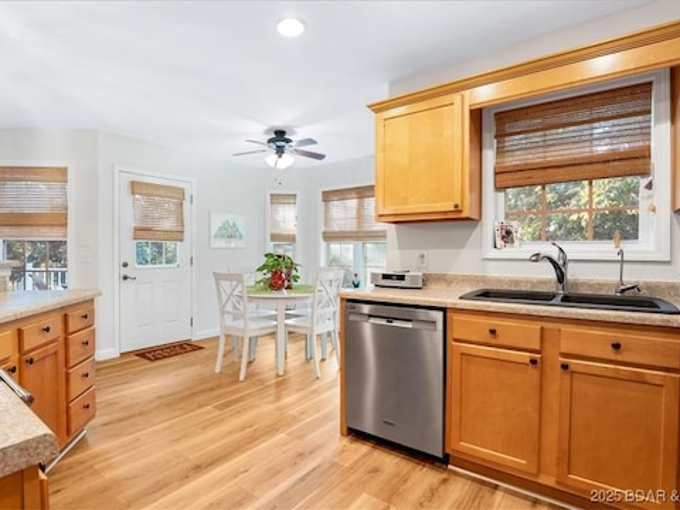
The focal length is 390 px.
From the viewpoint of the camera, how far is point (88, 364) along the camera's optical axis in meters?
2.27

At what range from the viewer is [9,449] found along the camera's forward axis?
0.53 m

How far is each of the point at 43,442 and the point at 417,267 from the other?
2.49 m

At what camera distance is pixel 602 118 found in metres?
2.30

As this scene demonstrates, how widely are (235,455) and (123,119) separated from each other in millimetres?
3149

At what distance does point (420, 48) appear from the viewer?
248 cm

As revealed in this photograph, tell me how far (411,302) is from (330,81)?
1.79m

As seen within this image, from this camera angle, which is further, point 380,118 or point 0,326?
point 380,118

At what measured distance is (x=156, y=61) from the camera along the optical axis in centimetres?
252

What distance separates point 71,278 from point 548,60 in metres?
4.36

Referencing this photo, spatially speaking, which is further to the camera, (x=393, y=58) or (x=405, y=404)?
(x=393, y=58)

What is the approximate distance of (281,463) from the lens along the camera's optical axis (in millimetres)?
2112

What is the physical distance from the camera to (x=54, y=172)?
3.72 metres

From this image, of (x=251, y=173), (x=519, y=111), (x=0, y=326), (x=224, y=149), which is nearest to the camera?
(x=0, y=326)

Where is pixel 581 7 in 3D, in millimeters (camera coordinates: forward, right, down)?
(2163, 1257, -1299)

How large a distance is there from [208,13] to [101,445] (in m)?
2.52

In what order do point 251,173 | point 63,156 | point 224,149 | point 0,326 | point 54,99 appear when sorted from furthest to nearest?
point 251,173, point 224,149, point 63,156, point 54,99, point 0,326

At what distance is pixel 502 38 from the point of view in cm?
242

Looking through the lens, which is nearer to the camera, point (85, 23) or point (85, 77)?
point (85, 23)

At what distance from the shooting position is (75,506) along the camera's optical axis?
1.67m

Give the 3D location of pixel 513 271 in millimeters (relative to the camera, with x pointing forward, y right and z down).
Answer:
(2508, 1060, 101)

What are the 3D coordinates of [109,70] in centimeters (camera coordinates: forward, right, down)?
(260, -162, -130)

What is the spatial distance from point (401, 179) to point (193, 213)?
309 cm
